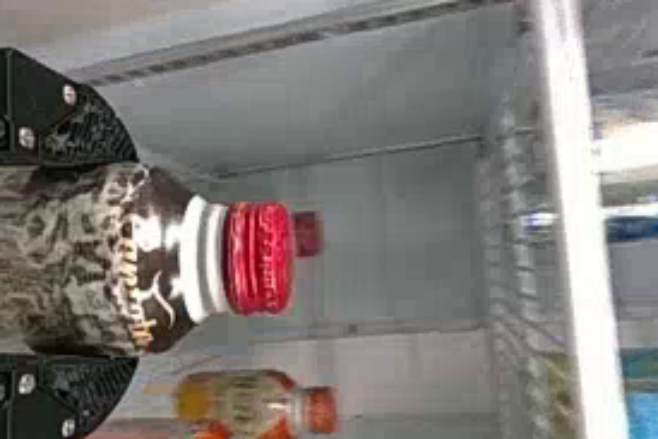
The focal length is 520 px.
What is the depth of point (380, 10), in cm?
24.8
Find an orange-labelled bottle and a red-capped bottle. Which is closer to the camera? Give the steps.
Orange-labelled bottle: at (255, 401), depth: about 40.8 cm
Red-capped bottle: at (68, 262), depth: about 14.5 cm
Depths: 14.5 < 40.8
Closer: red-capped bottle
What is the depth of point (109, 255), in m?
0.14
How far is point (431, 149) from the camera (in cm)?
53.8
